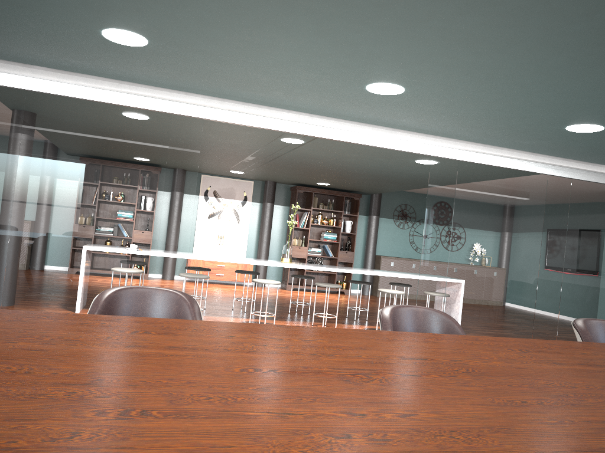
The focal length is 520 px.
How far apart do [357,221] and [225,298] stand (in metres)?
3.50

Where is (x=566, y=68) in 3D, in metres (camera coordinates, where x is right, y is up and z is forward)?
(1.34, 0.81, 2.67)

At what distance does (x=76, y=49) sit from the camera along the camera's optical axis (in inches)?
126

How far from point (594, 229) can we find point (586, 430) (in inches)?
188

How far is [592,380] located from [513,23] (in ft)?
4.90

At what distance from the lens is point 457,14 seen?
220 centimetres

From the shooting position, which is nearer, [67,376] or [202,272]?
[67,376]

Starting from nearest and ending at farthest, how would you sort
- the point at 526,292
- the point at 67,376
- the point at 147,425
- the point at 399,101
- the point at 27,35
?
the point at 147,425 < the point at 67,376 < the point at 27,35 < the point at 399,101 < the point at 526,292

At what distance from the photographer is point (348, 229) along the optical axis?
10335 mm

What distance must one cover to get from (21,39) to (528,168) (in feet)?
14.0

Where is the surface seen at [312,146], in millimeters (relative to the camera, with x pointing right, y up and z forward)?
(107, 879, 5752)

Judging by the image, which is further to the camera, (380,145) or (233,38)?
(380,145)

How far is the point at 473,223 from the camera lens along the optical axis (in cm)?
481

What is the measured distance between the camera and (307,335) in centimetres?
175

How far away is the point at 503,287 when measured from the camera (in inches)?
193

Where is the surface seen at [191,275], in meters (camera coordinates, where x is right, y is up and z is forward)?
(-1.16, -0.51, 5.44)

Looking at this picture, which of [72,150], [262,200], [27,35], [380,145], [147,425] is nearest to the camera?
[147,425]

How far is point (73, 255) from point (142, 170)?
31.6 inches

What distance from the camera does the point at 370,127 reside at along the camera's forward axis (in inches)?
174

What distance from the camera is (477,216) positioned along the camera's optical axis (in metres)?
4.82

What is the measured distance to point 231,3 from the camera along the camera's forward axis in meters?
2.33

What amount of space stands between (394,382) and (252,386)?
37 cm

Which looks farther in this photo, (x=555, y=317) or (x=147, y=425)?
(x=555, y=317)
